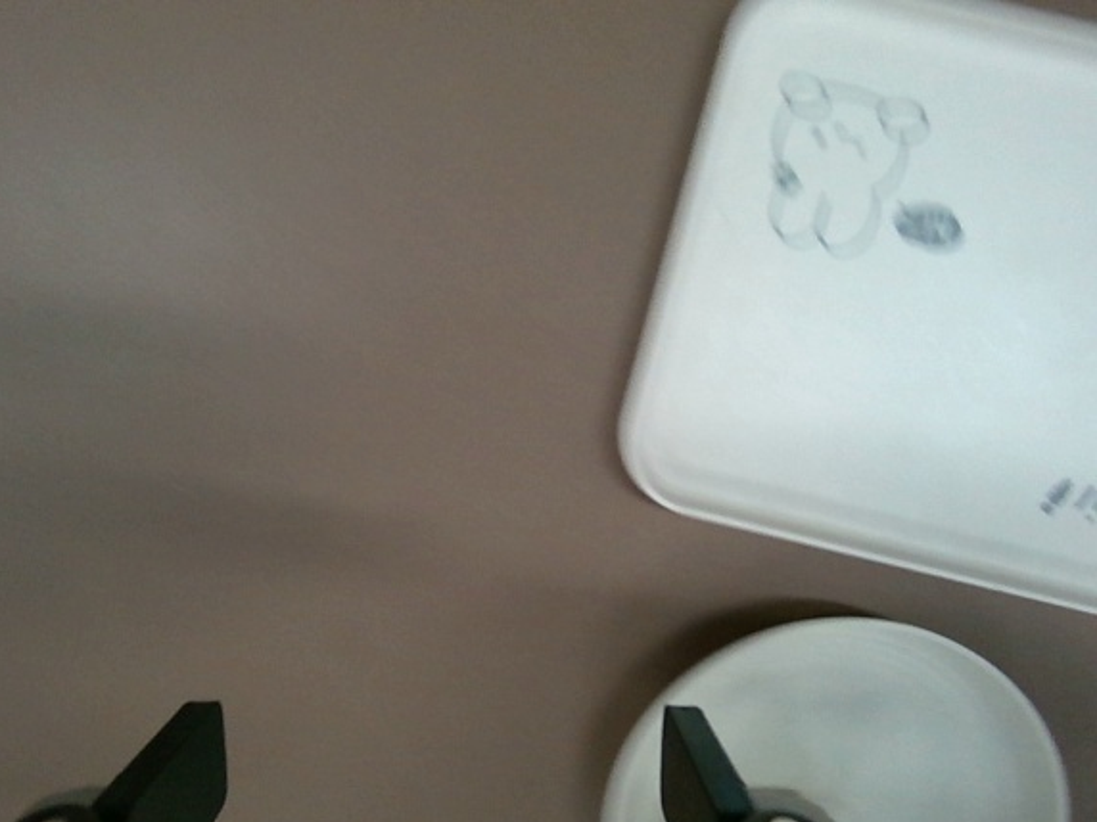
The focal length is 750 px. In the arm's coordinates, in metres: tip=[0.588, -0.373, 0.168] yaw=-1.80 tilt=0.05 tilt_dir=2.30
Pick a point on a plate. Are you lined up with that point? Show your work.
Plate: at (885, 748)
Spot straight below the gripper: (476, 563)
Gap right in the picture ≈ 0.180 m
Gap up in the picture ≈ -0.085 m
Picture right, in the arm's axes = (cos(yaw), sin(yaw)) = (cos(-1.80), sin(-1.80)) = (-0.227, -0.974)
Picture up, in the arm's axes = (-sin(yaw), cos(yaw)) = (0.974, -0.227)
Move = gap right · picture right + gap up · picture up = 0.180 · (-0.227, -0.974) + (-0.085) · (0.974, -0.227) = (-0.124, -0.156) m
Goal = tip + move = (0.588, -0.373) + (-0.124, -0.156) = (0.464, -0.529) m
Length of the move = √((-0.124)² + (-0.156)²) = 0.199 m
Lined up (within 0.02 m)? 0.199 ≥ 0.02, so no
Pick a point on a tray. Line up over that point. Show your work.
Tray: at (885, 366)
Spot straight below the gripper: (476, 563)
Gap right in the picture ≈ 0.170 m
Gap up in the picture ≈ 0.083 m
Picture right, in the arm's axes = (cos(yaw), sin(yaw)) = (cos(-1.80), sin(-1.80)) = (-0.227, -0.974)
Picture up, in the arm's axes = (-sin(yaw), cos(yaw)) = (0.974, -0.227)
Move = gap right · picture right + gap up · picture up = 0.170 · (-0.227, -0.974) + 0.083 · (0.974, -0.227) = (0.042, -0.184) m
Goal = tip + move = (0.588, -0.373) + (0.042, -0.184) = (0.630, -0.557) m
Length of the move = √(0.042² + (-0.184)²) = 0.189 m
Lined up already (within 0.02 m)? 0.189 ≥ 0.02, so no
